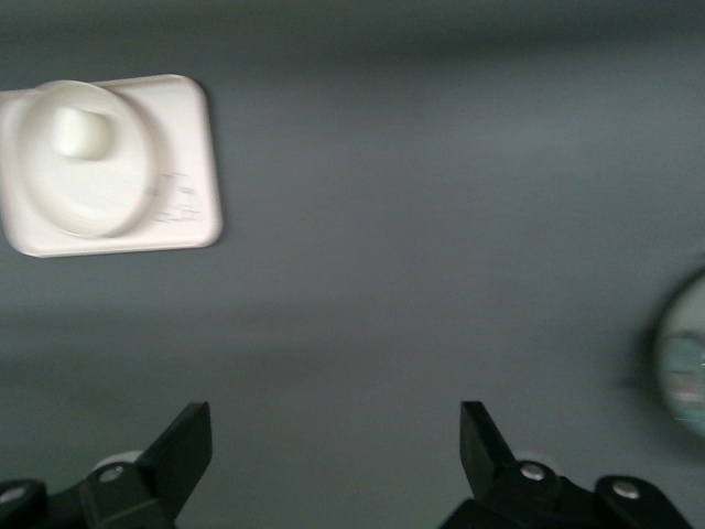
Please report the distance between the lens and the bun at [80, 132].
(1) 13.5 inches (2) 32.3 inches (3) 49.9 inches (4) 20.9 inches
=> (4) 20.9 inches
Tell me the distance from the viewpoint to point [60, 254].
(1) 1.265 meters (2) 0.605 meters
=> (2) 0.605 meters
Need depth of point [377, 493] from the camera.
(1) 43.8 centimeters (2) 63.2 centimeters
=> (2) 63.2 centimeters
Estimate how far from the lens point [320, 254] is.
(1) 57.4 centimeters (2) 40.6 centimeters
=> (1) 57.4 centimeters
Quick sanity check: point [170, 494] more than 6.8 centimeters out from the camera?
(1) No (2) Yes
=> (2) Yes
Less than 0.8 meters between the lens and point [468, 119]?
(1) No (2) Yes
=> (2) Yes
